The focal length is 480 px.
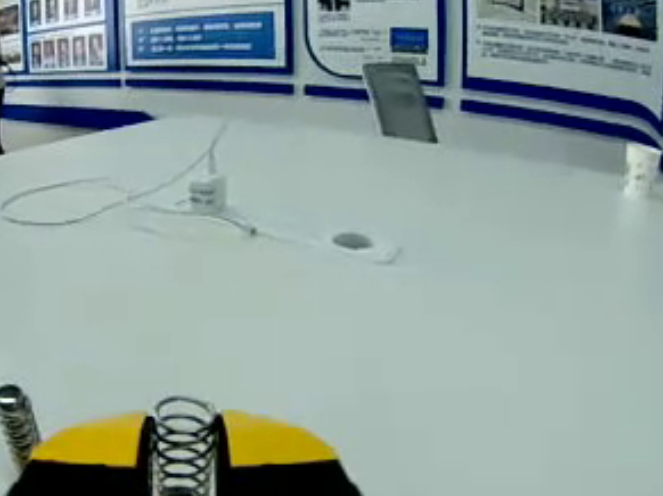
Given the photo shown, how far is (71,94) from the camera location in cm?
296.6

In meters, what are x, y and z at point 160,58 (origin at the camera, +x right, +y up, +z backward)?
(-0.975, 1.129, -2.539)

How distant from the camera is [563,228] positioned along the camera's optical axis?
1.819 feet

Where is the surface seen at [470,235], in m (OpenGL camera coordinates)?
(0.155, 0.010, -0.515)

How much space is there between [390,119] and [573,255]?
89.3 centimetres

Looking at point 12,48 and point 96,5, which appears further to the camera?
point 12,48

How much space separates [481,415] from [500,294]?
0.507ft

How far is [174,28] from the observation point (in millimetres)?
2431

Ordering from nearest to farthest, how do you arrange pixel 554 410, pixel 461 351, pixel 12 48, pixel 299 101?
pixel 554 410
pixel 461 351
pixel 299 101
pixel 12 48

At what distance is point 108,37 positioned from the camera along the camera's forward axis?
264.1 cm

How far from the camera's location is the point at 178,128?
1007 mm

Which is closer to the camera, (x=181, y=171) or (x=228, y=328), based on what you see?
(x=228, y=328)

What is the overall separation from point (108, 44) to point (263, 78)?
3.953 feet

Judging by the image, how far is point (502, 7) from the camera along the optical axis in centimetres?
177.5

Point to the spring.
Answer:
[185, 483]

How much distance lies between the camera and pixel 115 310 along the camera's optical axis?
1.034ft

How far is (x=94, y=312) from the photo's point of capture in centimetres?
30.9

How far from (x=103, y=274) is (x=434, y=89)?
1936 mm
